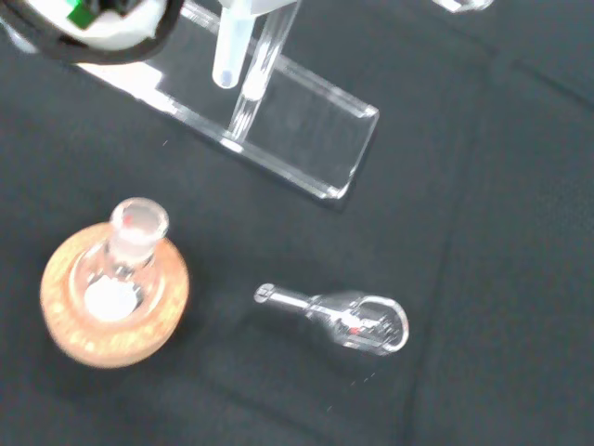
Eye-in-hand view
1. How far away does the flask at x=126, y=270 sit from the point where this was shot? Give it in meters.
0.309
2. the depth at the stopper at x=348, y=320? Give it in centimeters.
38.9
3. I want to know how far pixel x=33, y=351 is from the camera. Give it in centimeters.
32.4
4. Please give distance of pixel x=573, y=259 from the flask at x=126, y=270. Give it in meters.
0.375
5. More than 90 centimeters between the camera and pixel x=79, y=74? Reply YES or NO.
NO
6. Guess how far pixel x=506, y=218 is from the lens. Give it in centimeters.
48.4
